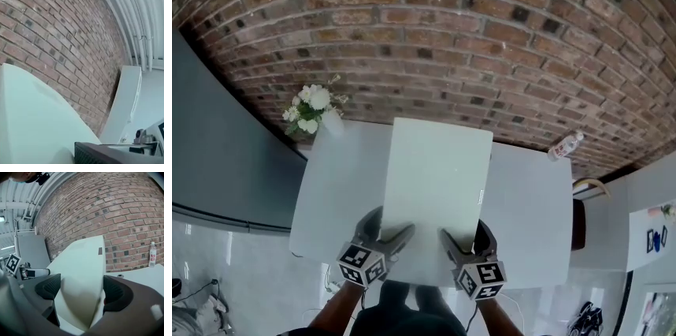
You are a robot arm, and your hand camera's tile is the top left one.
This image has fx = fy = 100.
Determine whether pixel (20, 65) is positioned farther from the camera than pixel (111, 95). no
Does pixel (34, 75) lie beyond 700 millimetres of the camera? no
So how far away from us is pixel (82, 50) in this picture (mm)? 802 millimetres
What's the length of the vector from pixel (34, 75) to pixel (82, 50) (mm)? 468 millimetres
